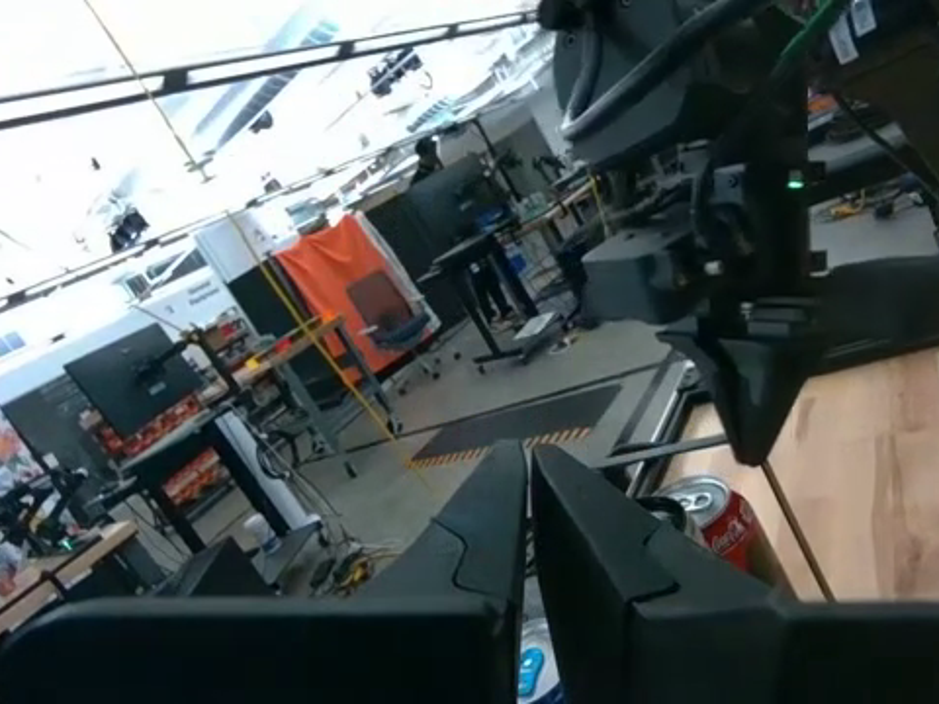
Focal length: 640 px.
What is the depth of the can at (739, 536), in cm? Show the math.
Real span ~ 8.4 cm
Edge pixels: (683, 478), (792, 590)
Apparent span = sqrt((792 - 683)**2 + (590 - 478)**2) = 156 px
Depth = focal length * real span / apparent span = 640 * 8.4 / 156 = 34.5 cm
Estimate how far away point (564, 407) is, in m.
3.583
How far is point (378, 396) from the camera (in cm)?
527.6
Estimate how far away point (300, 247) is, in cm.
503.8
